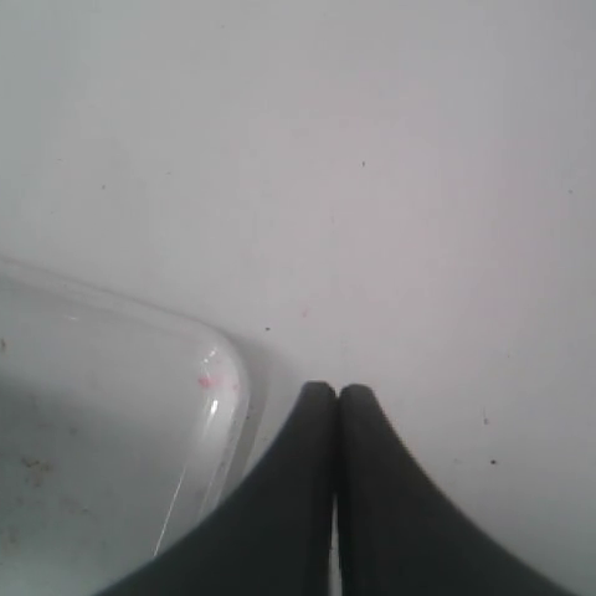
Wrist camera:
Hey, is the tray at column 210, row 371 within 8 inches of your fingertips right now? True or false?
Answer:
true
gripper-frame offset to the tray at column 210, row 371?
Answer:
left by 2.1 inches, down by 2.6 inches, forward by 5.4 inches
